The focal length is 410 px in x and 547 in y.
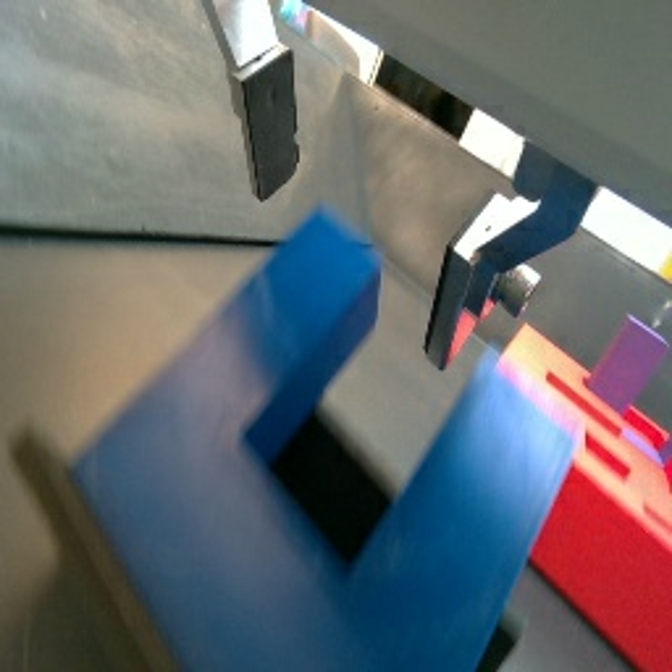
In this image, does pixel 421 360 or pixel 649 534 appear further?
pixel 421 360

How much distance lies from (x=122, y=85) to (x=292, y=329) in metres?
0.244

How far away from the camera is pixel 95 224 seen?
25.3cm

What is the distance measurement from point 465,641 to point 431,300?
47.0cm

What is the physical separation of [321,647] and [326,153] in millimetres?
478

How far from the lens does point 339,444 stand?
142 millimetres

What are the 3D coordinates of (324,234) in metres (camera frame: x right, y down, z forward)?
(-0.002, -0.026, 0.143)

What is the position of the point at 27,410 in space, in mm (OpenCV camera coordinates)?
(-113, 21, 152)

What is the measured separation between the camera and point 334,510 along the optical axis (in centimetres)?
14.5

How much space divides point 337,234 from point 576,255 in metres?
0.442

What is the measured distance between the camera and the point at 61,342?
0.184 metres

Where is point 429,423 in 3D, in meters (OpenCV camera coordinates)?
(0.073, 0.048, 0.297)

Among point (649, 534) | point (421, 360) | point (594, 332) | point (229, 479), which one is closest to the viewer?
point (229, 479)

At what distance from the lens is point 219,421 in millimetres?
117

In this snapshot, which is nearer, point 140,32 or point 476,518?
point 476,518

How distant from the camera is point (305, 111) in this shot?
48.6cm

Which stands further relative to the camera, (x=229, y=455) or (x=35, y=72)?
(x=35, y=72)

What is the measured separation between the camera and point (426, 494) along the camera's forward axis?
0.104 metres

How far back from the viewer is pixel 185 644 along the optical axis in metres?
0.090

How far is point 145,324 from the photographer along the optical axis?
0.729 ft

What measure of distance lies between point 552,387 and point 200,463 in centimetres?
27.9

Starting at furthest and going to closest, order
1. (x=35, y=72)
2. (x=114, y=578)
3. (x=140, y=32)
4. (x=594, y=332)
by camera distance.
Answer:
(x=594, y=332), (x=140, y=32), (x=35, y=72), (x=114, y=578)

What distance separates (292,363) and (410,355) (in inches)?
10.33
